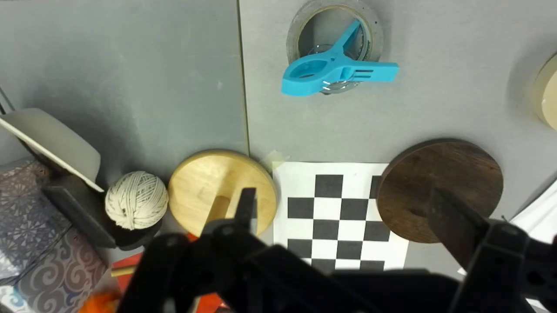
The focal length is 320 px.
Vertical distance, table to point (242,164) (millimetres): 15
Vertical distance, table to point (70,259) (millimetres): 48
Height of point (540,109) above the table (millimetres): 18
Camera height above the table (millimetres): 401
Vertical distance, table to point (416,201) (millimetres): 15
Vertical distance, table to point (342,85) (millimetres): 46
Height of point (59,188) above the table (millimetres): 56
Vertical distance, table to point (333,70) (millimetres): 70
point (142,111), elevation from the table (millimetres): 0
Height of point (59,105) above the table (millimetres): 0
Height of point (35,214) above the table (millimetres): 73
